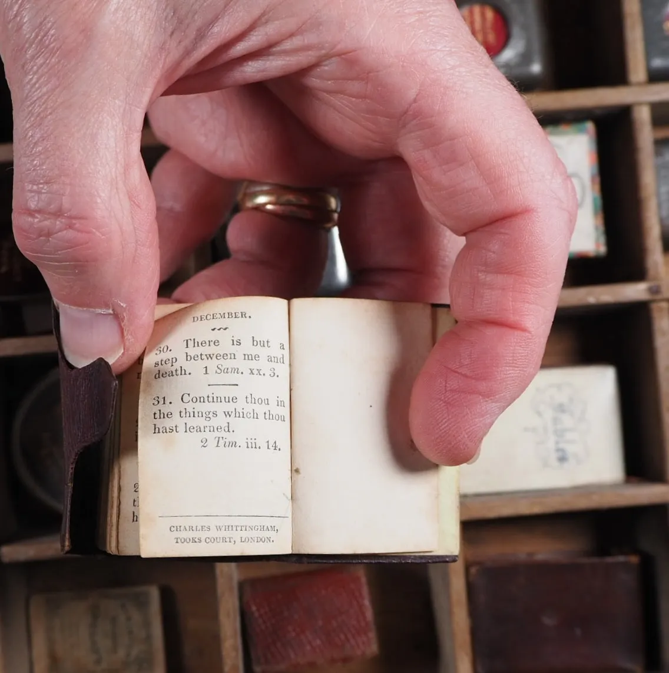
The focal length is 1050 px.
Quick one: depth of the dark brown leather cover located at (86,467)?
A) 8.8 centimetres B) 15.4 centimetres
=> B)
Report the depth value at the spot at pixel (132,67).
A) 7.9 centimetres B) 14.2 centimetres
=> B)
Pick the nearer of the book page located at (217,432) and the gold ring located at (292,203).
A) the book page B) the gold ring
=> A)
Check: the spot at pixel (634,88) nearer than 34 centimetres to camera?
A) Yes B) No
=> A)
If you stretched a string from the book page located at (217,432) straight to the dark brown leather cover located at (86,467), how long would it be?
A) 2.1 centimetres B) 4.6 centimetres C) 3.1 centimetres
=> A)
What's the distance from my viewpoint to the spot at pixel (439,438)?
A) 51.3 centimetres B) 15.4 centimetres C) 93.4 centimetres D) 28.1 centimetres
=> B)
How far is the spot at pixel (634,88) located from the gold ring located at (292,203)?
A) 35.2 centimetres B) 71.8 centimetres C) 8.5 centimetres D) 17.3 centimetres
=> C)
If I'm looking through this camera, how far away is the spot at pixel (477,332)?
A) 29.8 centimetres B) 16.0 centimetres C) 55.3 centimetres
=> B)
